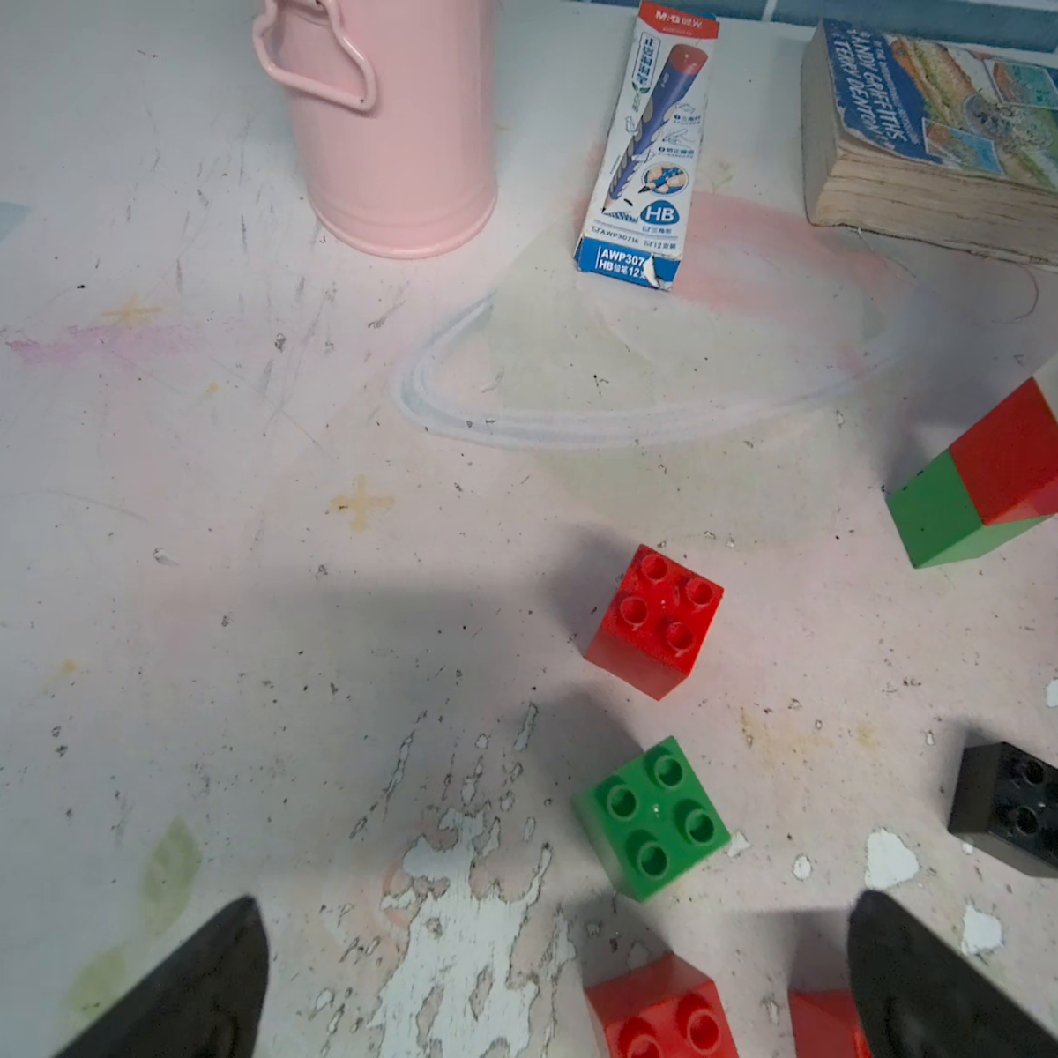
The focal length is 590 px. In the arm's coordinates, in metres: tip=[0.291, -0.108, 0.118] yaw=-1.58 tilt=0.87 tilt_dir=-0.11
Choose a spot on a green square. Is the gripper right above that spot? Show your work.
Green square: at (650, 819)
Spot straight below the gripper: (516, 865)
Offset right in the picture ≈ 0.036 m
Offset up in the picture ≈ 0.012 m
Picture right, in the arm's axes = (cos(yaw), sin(yaw)) = (cos(-1.58), sin(-1.58)) = (-0.009, -1.000)
Picture up, in the arm's axes = (-sin(yaw), cos(yaw)) = (1.000, -0.009)
Move = offset right × picture right + offset up × picture up = 0.036 × (-0.009, -1.000) + 0.012 × (1.000, -0.009) = (0.012, -0.036) m
Goal = tip + move = (0.291, -0.108) + (0.012, -0.036) = (0.303, -0.144) m
Length of the move = √(0.012² + (-0.036)²) = 0.038 m
Lined up (within 0.02 m)? 0.038 ≥ 0.02, so no
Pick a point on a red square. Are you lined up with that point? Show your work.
Red square: at (654, 623)
Spot straight below the gripper: (516, 865)
Offset right in the picture ≈ 0.040 m
Offset up in the picture ≈ 0.067 m
Picture right, in the arm's axes = (cos(yaw), sin(yaw)) = (cos(-1.58), sin(-1.58)) = (-0.009, -1.000)
Picture up, in the arm's axes = (-sin(yaw), cos(yaw)) = (1.000, -0.009)
Move = offset right × picture right + offset up × picture up = 0.040 × (-0.009, -1.000) + 0.067 × (1.000, -0.009) = (0.067, -0.041) m
Goal = tip + move = (0.291, -0.108) + (0.067, -0.041) = (0.358, -0.149) m
Length of the move = √(0.067² + (-0.041)²) = 0.079 m
Lined up (within 0.02 m)? 0.079 ≥ 0.02, so no
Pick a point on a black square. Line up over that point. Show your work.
Black square: at (1020, 819)
Spot straight below the gripper: (516, 865)
Offset right in the picture ≈ 0.168 m
Offset up in the picture ≈ 0.013 m
Picture right, in the arm's axes = (cos(yaw), sin(yaw)) = (cos(-1.58), sin(-1.58)) = (-0.009, -1.000)
Picture up, in the arm's axes = (-sin(yaw), cos(yaw)) = (1.000, -0.009)
Move = offset right × picture right + offset up × picture up = 0.168 × (-0.009, -1.000) + 0.013 × (1.000, -0.009) = (0.011, -0.168) m
Goal = tip + move = (0.291, -0.108) + (0.011, -0.168) = (0.302, -0.276) m
Length of the move = √(0.011² + (-0.168)²) = 0.168 m
Lined up before moving (within 0.02 m)? 0.168 ≥ 0.02, so no
